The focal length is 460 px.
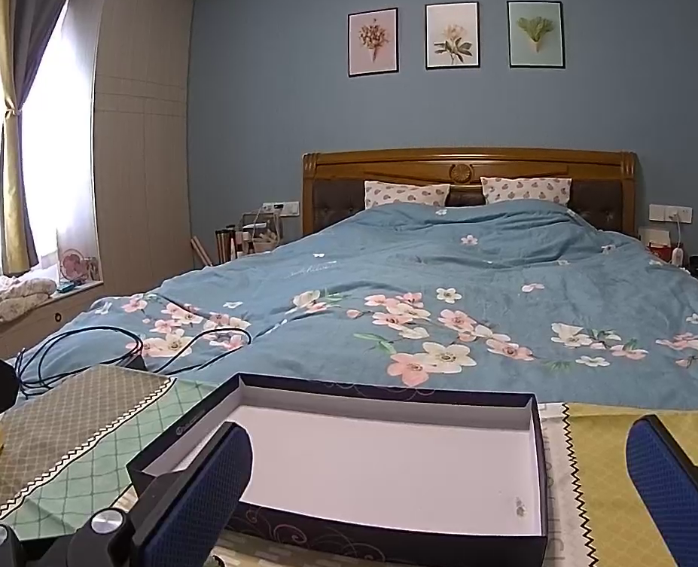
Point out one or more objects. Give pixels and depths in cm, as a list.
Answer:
- white floor (405,467): 34.2 cm

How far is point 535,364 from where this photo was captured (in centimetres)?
67.8

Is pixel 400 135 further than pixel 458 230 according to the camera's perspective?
Yes

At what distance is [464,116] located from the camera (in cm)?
228.9

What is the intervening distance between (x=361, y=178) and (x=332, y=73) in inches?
26.54

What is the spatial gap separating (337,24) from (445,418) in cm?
261.1

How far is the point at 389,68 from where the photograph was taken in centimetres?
237.4

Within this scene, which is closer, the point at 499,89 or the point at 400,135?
the point at 499,89

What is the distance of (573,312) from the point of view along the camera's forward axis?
977 millimetres

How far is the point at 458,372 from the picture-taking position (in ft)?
2.148

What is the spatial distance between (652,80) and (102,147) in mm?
3008

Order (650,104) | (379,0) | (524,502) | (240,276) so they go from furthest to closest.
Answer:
(379,0)
(650,104)
(240,276)
(524,502)

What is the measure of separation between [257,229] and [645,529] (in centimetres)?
267.7

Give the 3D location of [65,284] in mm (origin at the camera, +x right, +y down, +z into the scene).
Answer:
(-1613, -8, 2256)

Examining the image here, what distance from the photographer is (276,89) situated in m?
2.644

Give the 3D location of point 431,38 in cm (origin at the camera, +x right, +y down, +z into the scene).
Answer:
(39.6, -134.9, 225.4)

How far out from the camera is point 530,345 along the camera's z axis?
31.38 inches

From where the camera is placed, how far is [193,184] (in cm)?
300.3
